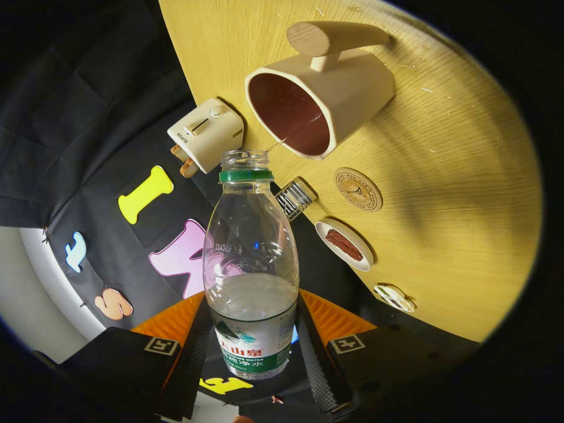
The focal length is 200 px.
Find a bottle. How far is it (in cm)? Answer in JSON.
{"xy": [249, 253], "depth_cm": 10.1}
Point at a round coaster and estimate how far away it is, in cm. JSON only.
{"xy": [357, 189], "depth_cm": 29.0}
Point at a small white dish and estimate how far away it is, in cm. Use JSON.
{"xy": [327, 223], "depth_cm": 45.5}
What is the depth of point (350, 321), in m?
0.087
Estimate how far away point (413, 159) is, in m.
0.153
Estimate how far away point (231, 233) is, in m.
0.102
